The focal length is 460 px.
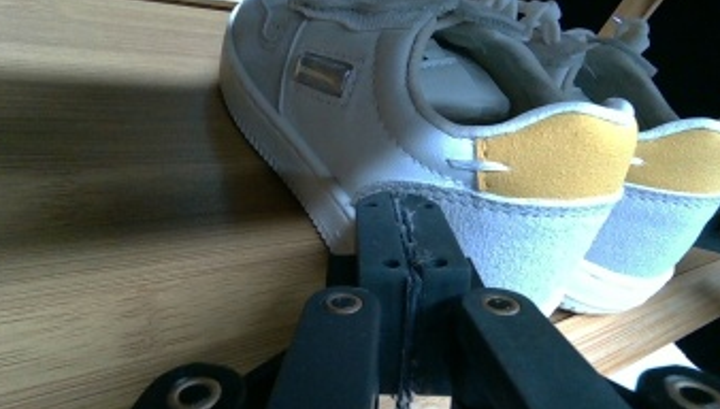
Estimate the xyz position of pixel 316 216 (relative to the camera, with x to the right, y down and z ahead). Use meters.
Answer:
(-0.013, 0.004, 0.140)

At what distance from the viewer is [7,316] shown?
0.094m

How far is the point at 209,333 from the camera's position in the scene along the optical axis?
10.8 cm

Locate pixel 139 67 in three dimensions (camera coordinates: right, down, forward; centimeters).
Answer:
(-8.0, -5.0, 16.6)

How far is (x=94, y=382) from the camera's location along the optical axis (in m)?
0.092

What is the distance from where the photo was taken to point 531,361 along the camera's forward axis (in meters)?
0.059

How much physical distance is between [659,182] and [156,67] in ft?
0.567

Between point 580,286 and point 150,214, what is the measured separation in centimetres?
13.2

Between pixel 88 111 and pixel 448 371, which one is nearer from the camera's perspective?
pixel 448 371

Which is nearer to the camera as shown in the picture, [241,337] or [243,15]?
[241,337]

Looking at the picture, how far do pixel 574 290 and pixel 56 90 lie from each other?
17.6 cm

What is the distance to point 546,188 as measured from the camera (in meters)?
0.111

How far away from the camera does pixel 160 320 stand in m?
0.106

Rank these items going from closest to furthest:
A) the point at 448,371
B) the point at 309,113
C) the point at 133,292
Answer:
the point at 448,371, the point at 133,292, the point at 309,113

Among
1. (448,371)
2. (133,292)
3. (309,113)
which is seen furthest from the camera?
(309,113)

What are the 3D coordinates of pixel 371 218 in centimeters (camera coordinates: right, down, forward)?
(0.2, 0.3, 9.4)

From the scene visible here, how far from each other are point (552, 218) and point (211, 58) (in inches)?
5.69

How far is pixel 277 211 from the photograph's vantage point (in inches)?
5.61

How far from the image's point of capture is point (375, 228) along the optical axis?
0.090 meters

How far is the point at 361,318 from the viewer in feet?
0.223

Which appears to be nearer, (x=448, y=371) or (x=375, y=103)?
(x=448, y=371)

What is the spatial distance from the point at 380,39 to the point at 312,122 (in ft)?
0.112
